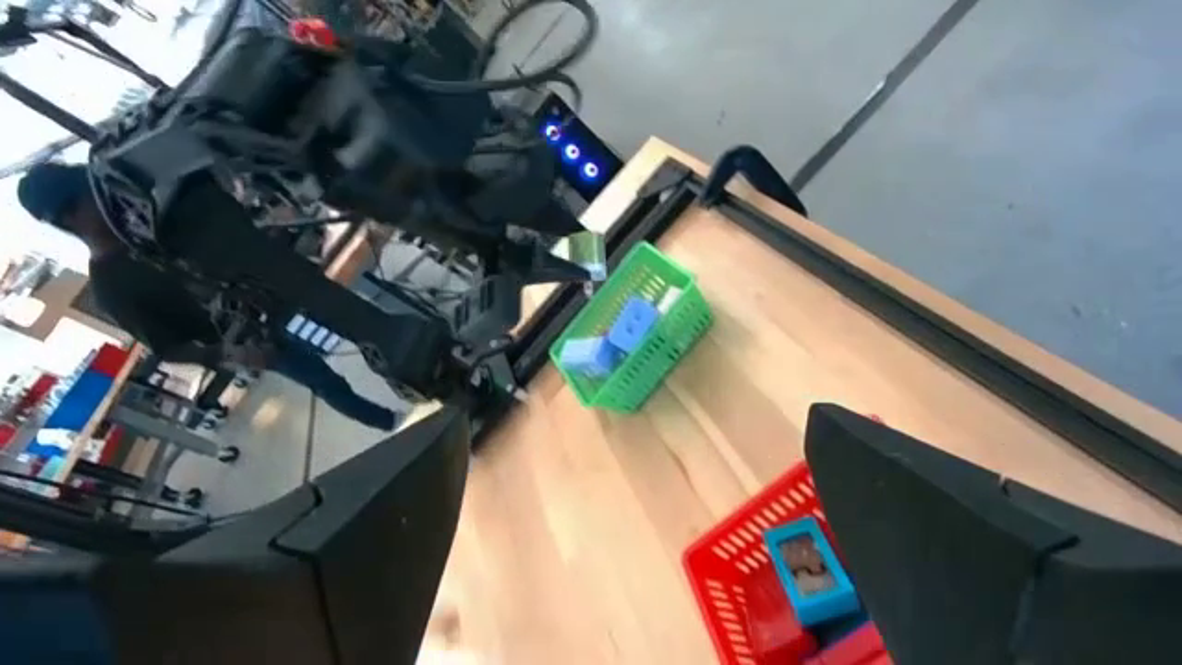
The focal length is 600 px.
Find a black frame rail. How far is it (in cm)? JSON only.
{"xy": [675, 191], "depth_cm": 68.8}
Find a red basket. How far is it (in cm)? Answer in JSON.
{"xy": [724, 556], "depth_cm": 39.1}
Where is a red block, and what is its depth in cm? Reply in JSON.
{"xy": [782, 640], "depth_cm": 33.6}
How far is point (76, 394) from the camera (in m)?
4.062
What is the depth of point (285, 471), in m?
3.898
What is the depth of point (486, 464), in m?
0.711
